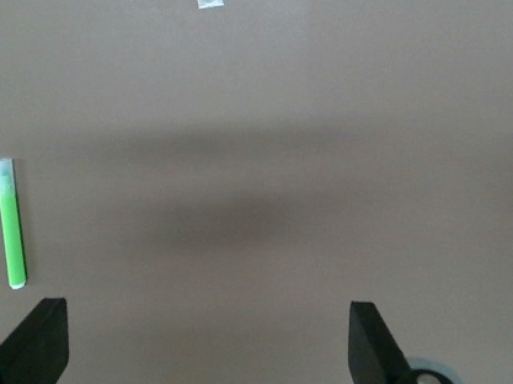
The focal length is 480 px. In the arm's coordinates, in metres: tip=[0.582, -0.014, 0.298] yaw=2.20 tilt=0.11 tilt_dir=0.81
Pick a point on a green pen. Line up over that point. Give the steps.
Green pen: pixel (5, 169)
Spot straight below the gripper: (223, 135)
Offset right in the image: about -0.212 m
Offset up in the image: about -0.028 m
Image right, in the arm's axes = (cos(yaw), sin(yaw)) = (cos(2.20), sin(2.20)) = (-0.589, 0.808)
Image up, in the arm's axes = (-sin(yaw), cos(yaw)) = (-0.808, -0.589)
Move = offset right * image right + offset up * image up = -0.212 * (-0.589, 0.808) + (-0.028) * (-0.808, -0.589) = (0.147, -0.155) m
New position = tip + move = (0.582, -0.014) + (0.147, -0.155) = (0.729, -0.169) m
Distance to move = sqrt(0.147^2 + (-0.155)^2) = 0.214 m
Lined up already (within 0.02 m)? 0.214 >= 0.02, so no
